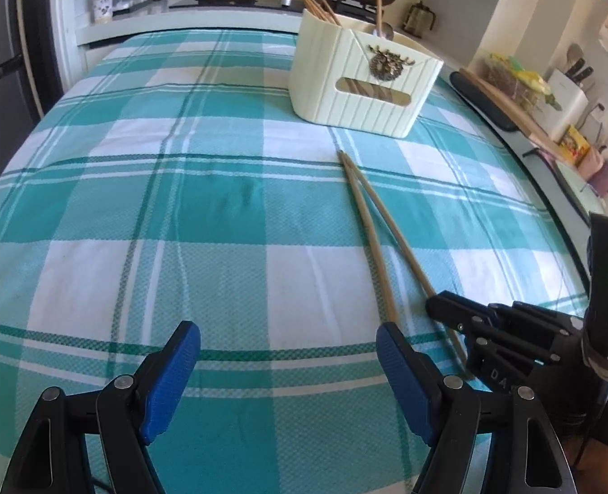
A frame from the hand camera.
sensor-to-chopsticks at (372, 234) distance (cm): 22.0
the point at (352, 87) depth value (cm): 26.8
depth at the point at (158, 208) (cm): 19.2
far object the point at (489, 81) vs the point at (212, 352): point at (489, 81)
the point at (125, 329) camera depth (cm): 13.8
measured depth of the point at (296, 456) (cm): 12.2
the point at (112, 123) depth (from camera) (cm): 24.1
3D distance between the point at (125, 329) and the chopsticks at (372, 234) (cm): 19.2
